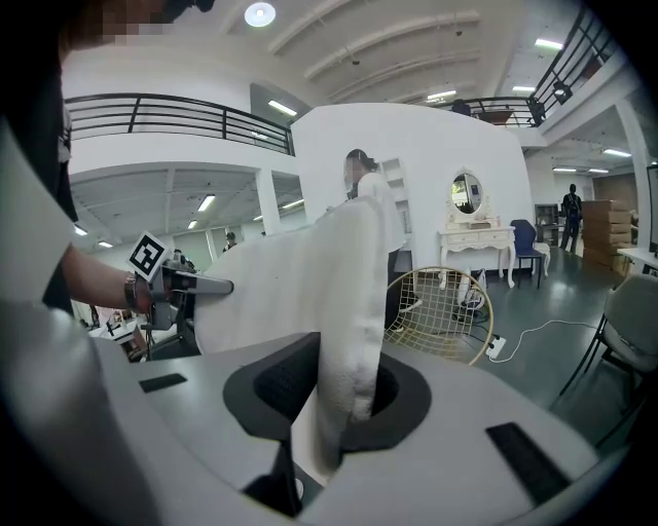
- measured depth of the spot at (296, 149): 299.3 centimetres
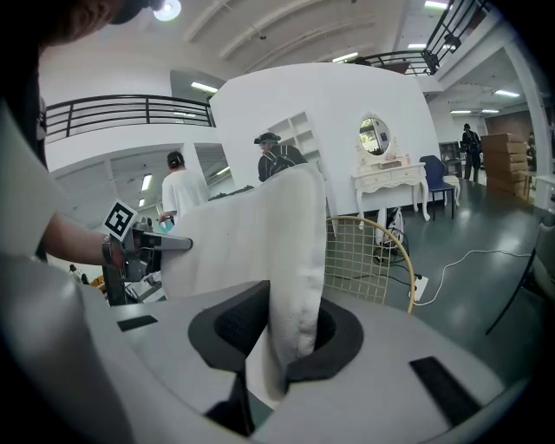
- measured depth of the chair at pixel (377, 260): 107.7 centimetres
